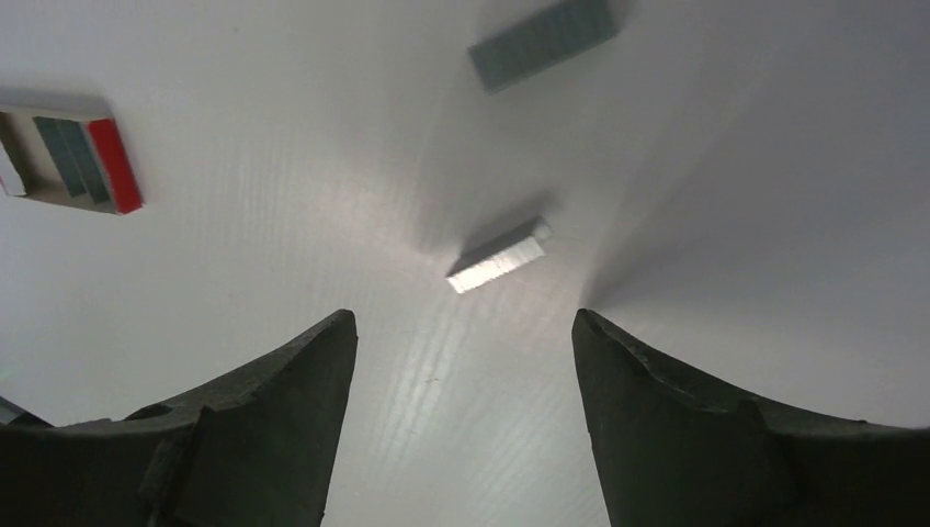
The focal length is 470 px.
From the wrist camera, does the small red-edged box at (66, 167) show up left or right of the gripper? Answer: Looks like left.
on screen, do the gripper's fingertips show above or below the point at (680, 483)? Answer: The gripper's fingertips appear above the point at (680, 483) in the picture.
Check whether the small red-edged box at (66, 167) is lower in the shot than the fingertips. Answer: No.
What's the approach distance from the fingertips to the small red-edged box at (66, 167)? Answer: Around 70 mm forward.
